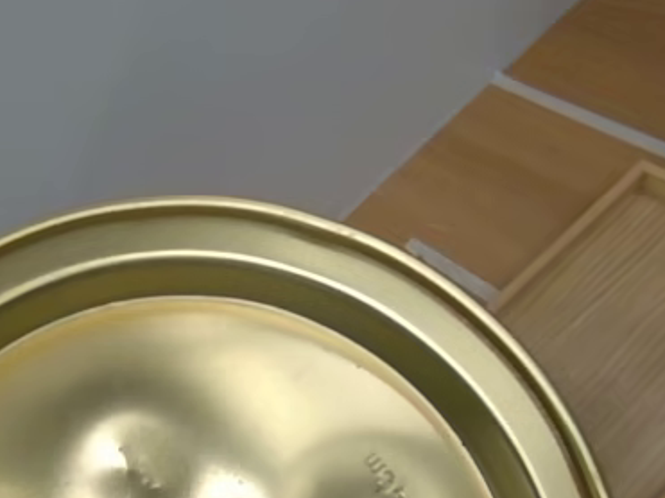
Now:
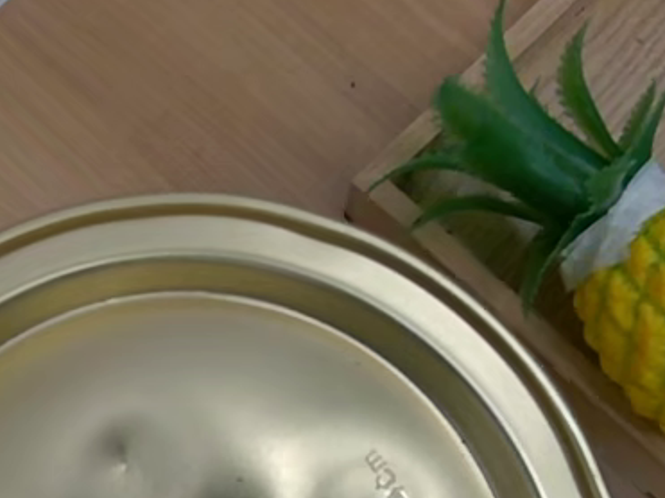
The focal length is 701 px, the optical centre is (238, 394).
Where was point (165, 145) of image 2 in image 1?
hidden
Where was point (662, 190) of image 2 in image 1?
hidden
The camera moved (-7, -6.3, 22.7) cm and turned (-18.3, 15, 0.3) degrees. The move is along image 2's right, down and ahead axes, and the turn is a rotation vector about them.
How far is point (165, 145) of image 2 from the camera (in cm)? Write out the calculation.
Same point in image 1: hidden, so can't triangulate
Depth by eye ~ 24.3 cm
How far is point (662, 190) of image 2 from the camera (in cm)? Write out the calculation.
Same point in image 1: hidden, so can't triangulate
Depth by eye ~ 16.9 cm
